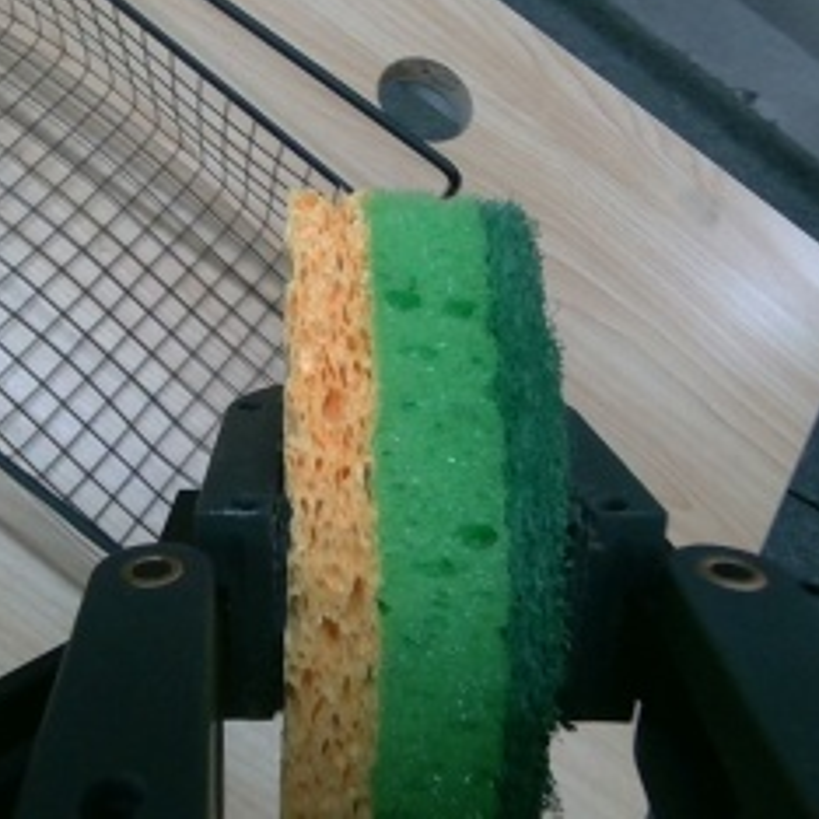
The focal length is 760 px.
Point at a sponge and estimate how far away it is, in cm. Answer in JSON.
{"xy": [425, 442], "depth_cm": 7.4}
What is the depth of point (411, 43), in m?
0.38
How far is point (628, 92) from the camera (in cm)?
119.9
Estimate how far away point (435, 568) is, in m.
0.07
